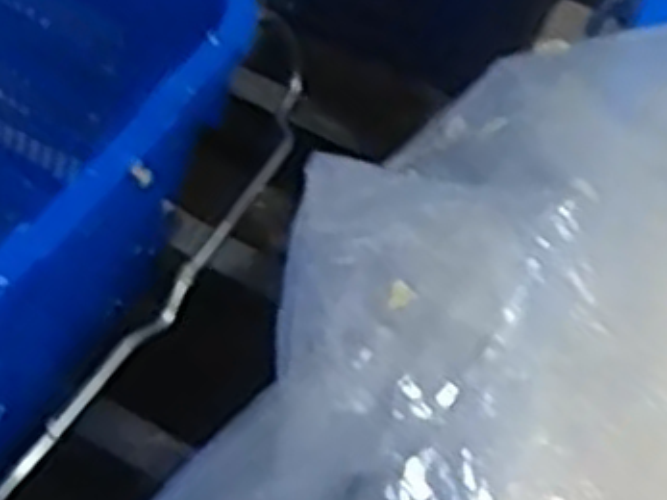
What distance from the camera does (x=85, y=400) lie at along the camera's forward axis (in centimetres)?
67.6

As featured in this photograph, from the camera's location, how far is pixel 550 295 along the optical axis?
0.428 meters

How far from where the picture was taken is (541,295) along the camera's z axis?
42.4cm

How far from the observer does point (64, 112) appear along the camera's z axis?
975 millimetres

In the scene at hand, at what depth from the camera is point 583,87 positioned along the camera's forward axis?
1.737 ft

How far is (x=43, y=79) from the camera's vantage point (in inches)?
38.51

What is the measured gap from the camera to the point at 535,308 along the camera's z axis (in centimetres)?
42.1

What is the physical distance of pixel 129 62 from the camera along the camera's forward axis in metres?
0.910
